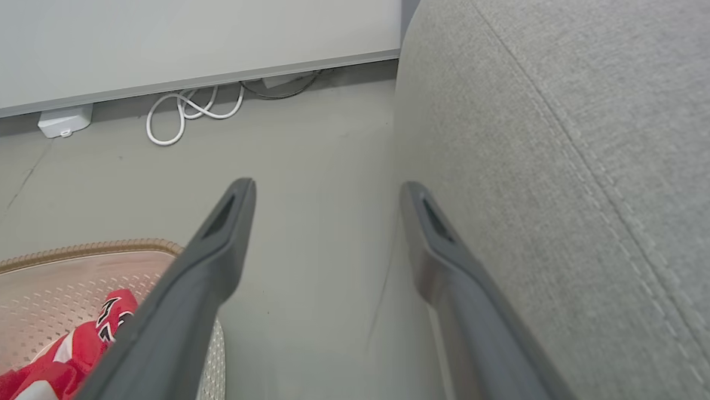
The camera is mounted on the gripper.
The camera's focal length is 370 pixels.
**Tell me if pixel <524, 124> is beyond 10 centimetres from the camera.**
yes

**For this image, determine the depth of the basket at pixel <47, 281>.**
36.7 centimetres

**In terms of distance from the camera, by what margin does pixel <387, 370> exceed pixel <59, 392>?**
11.1 centimetres

**Find the real distance, not the image one, between pixel <524, 124> and the seat at pixel <604, 129>.**
3.5 centimetres

**Compared with the seat at pixel <604, 129>, is pixel <434, 108> farther from the camera?**
yes

**So how far away from us is pixel <58, 118> in this picture?**
68.8 centimetres

**Is the camera more than 28 centimetres away from pixel <13, 152>?**
yes

**distance camera pixel <358, 183>**
58.9 centimetres

